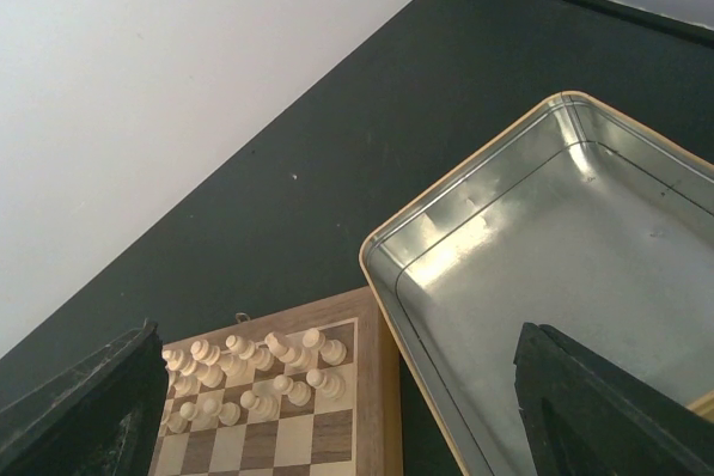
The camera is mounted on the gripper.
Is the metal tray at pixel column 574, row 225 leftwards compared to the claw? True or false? False.
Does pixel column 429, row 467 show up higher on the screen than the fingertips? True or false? False.
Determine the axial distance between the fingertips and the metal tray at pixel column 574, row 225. 20 cm.
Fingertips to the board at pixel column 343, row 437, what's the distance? 23 cm.
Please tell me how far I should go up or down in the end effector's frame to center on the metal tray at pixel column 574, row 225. Down 8 cm.
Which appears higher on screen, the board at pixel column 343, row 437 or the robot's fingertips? The robot's fingertips.
